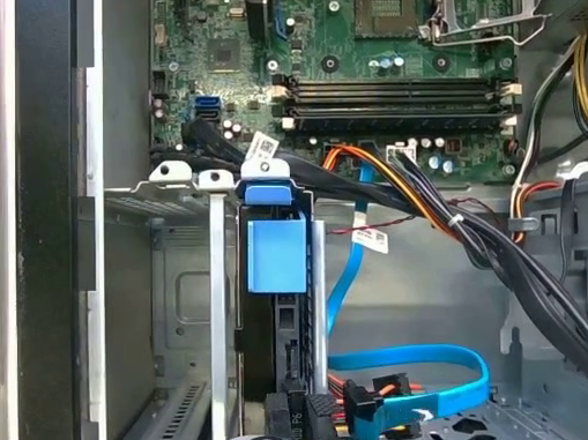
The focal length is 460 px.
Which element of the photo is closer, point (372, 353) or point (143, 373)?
point (372, 353)

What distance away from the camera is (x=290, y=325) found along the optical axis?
16.8cm

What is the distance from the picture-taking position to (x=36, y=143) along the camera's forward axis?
14.5cm

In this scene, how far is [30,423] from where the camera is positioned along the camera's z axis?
140 millimetres

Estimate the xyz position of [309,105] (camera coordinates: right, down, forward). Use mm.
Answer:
(9, -74, 303)

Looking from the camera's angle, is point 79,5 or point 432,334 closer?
point 79,5

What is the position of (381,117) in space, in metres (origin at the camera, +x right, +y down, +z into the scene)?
(0.053, -0.063, 0.287)

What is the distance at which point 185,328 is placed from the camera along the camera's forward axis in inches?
12.26

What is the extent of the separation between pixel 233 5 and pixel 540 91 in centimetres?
21.2

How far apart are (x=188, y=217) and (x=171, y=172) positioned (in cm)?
15.5

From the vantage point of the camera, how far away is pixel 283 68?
0.312m

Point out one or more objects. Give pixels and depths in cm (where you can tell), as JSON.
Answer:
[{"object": "disk", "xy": [277, 254], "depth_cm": 16.3}, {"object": "blue data cable", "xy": [410, 355]}, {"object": "metal drive cage", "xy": [173, 177], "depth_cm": 16.3}]

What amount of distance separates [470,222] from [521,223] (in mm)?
51

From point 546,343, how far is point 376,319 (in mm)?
105

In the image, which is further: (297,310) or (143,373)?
(143,373)

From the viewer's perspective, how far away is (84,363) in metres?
0.147

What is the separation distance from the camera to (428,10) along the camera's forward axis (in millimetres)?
318

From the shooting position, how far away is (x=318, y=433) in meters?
0.123
